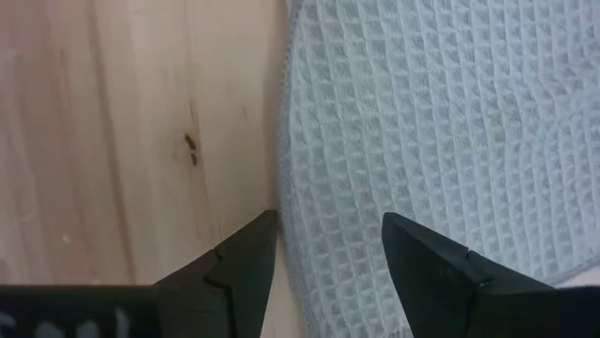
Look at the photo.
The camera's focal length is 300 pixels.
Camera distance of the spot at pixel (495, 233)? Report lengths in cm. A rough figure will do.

12 cm

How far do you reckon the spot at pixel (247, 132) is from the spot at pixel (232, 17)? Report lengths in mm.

34 mm

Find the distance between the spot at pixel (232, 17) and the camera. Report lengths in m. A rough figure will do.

0.09 m

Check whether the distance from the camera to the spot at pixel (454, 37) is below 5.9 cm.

nope

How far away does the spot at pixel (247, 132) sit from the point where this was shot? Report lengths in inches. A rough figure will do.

4 in

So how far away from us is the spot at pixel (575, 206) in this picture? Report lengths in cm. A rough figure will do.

13 cm

